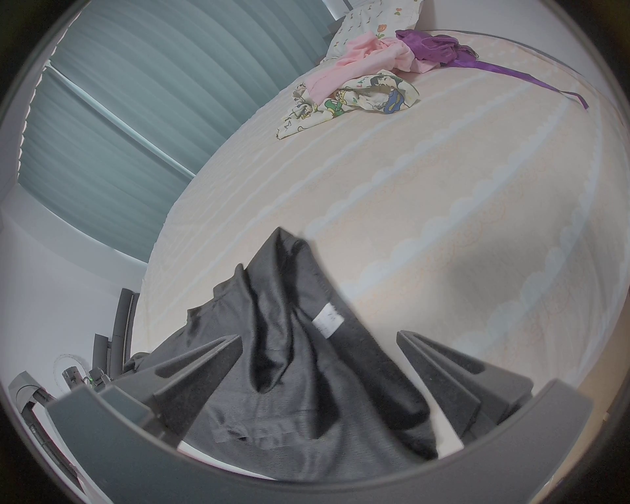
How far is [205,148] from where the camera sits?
1171 mm

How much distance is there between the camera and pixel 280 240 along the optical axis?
17.5 cm

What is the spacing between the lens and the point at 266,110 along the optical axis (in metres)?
0.681

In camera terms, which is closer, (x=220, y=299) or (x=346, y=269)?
(x=346, y=269)

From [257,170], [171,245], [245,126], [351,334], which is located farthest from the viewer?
[245,126]

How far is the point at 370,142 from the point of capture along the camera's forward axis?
182 millimetres

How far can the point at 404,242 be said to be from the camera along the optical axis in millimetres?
119

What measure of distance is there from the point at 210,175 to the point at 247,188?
49.9 cm

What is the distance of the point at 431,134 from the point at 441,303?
6.86 inches

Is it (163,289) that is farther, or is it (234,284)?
(163,289)

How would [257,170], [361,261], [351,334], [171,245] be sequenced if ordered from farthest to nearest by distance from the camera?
[171,245]
[257,170]
[361,261]
[351,334]

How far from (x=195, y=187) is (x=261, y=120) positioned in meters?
0.493

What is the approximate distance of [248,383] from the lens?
0.117 m

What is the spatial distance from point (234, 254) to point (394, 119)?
293mm

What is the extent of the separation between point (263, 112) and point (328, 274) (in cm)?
97.4

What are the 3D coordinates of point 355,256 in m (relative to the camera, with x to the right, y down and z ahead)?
(0.034, 0.004, 0.136)

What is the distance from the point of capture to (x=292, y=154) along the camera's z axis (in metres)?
0.271

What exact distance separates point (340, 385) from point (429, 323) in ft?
0.221

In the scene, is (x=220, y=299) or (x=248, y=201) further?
(x=248, y=201)

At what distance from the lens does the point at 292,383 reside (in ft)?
0.336

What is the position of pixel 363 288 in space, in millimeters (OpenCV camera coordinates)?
(36, 27, 122)

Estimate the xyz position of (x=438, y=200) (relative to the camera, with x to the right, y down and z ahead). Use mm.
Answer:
(100, -41, 115)

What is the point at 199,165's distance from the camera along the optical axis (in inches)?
49.54
